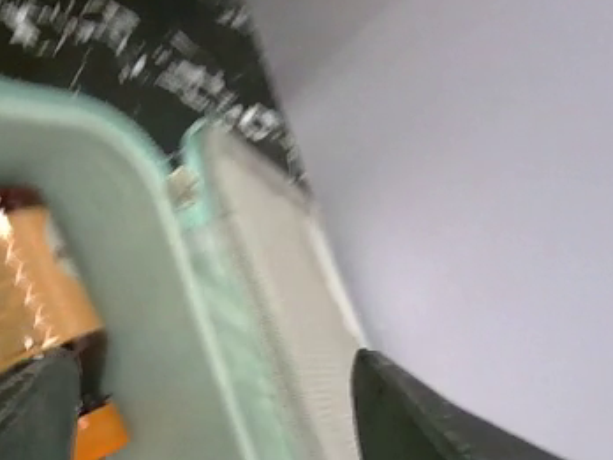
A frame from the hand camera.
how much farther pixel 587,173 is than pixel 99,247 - 13.3 cm.
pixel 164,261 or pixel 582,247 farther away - Pixel 582,247.
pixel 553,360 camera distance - 38.7 cm.
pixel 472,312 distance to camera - 41.6 cm.
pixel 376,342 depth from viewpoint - 45.2 cm.
